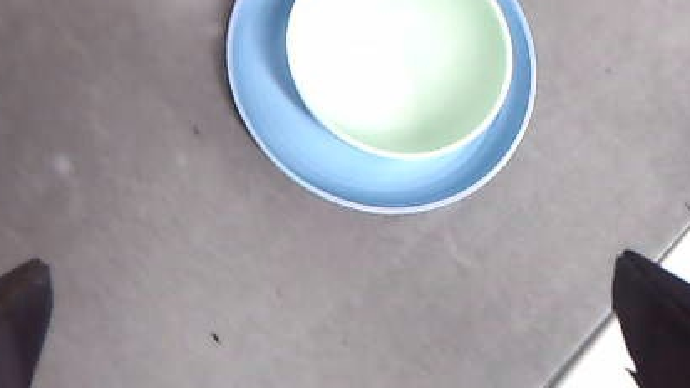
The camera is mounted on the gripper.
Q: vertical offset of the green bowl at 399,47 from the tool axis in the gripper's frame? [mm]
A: down by 76 millimetres
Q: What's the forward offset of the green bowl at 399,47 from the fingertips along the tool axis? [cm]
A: around 37.9 centimetres
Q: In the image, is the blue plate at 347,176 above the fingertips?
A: yes
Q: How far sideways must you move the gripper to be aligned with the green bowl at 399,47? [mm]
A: right by 41 millimetres
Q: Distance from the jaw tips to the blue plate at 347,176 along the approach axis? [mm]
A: around 320 millimetres
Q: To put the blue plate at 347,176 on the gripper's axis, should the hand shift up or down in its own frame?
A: down
